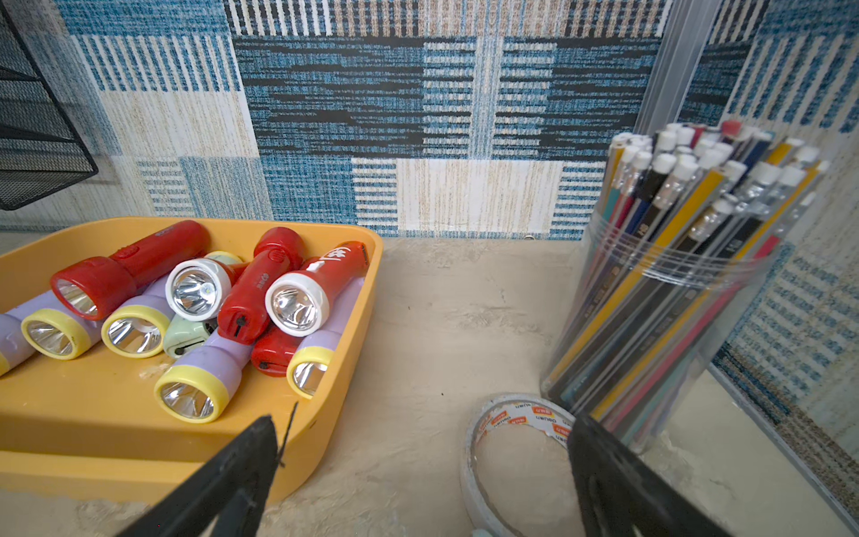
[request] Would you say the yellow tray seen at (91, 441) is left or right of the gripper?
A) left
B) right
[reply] A) left
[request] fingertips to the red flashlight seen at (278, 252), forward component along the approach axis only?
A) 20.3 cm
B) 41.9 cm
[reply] A) 20.3 cm
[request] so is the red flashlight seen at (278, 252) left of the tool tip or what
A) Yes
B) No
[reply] A) Yes
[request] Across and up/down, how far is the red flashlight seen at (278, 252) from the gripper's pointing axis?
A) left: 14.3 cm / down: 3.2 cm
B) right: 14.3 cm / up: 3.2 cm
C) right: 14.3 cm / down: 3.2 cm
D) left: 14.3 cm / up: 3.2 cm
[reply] A) left: 14.3 cm / down: 3.2 cm
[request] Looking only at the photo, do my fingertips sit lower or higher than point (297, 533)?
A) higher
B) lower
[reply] A) higher
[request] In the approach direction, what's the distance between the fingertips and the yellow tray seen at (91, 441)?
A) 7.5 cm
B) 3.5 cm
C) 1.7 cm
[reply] A) 7.5 cm
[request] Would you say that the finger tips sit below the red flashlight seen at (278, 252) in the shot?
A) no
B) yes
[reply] B) yes
